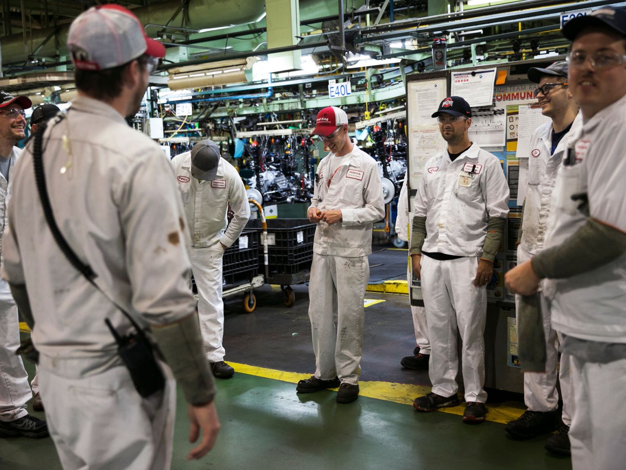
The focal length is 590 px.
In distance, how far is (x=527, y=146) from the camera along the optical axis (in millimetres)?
3987

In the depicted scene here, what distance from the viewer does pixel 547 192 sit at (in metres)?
3.41

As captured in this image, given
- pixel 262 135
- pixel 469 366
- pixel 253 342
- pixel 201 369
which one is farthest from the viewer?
pixel 262 135

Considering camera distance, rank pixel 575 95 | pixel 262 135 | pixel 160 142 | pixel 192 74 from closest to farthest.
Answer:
pixel 575 95
pixel 192 74
pixel 160 142
pixel 262 135

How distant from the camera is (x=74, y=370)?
1593 mm

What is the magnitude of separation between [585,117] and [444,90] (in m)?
2.53

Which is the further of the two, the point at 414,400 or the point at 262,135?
the point at 262,135

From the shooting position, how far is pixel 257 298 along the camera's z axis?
319 inches

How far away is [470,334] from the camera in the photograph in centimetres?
395

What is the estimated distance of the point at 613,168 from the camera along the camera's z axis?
176 centimetres

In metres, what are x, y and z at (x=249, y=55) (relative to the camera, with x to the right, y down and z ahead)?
(-0.75, -2.13, 7.02)

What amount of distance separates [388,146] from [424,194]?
24.2 feet

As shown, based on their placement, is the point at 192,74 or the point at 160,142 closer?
the point at 192,74

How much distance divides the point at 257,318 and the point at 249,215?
7.06 feet

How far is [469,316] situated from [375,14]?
273 inches

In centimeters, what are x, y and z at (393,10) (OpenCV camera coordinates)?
(100, -279, 736)

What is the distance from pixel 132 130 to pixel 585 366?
1.59 metres

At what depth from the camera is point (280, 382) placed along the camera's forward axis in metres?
4.83

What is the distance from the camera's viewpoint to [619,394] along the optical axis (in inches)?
73.5

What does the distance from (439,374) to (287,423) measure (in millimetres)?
1107

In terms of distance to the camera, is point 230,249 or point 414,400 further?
point 230,249

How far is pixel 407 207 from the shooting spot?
5.24m

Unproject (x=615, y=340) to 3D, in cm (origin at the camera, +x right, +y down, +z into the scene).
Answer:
(94, 33, 184)
